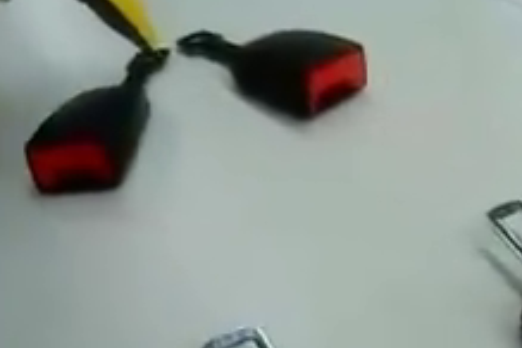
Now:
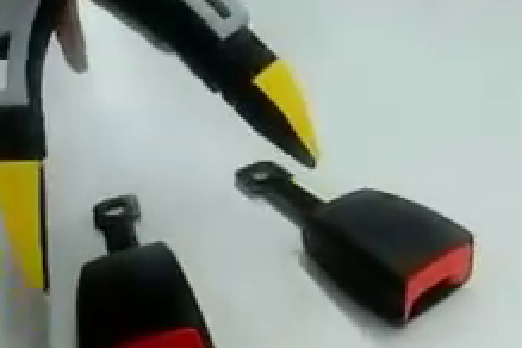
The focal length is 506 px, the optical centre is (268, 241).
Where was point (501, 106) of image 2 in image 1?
out of view
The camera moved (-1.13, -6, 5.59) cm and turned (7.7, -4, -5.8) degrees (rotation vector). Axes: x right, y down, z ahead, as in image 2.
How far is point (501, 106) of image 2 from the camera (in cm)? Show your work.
Same point in image 1: out of view, so can't triangulate
Depth ≈ 37.5 cm
